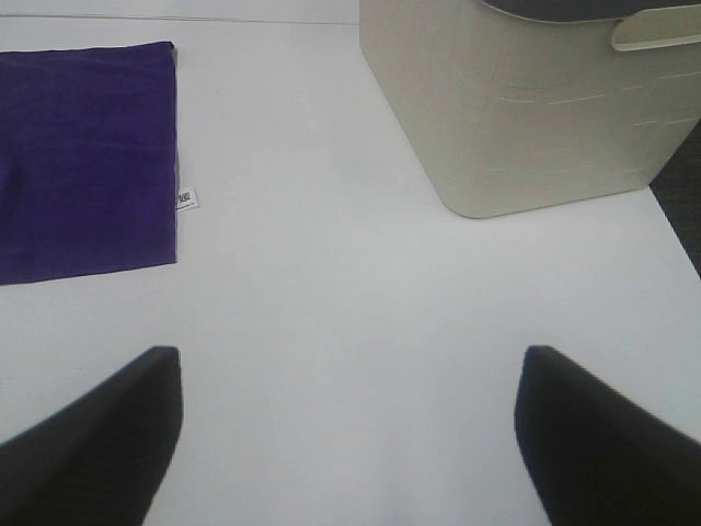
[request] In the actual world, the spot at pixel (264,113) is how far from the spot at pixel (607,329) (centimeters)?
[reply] 36.3
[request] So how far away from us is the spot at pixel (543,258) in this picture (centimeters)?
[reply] 43.1
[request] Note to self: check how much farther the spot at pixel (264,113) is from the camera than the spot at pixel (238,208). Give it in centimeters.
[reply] 7.7
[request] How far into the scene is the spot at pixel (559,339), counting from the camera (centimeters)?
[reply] 38.7
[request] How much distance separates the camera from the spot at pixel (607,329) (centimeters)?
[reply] 39.2
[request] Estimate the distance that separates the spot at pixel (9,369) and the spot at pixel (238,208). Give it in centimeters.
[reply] 20.1
